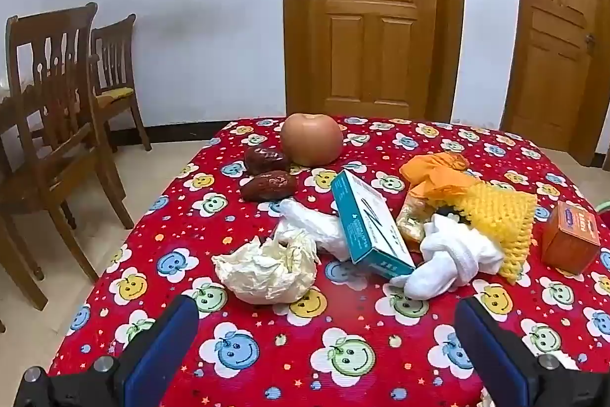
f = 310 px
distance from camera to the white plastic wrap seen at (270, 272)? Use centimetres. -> 17.4cm
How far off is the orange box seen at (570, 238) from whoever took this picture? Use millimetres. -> 203mm
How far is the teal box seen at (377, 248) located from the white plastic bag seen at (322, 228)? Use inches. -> 2.3in
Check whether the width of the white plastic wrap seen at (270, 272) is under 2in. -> Yes
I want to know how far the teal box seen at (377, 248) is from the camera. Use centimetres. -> 19.1cm
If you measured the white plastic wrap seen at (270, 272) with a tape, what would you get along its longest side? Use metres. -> 0.064m
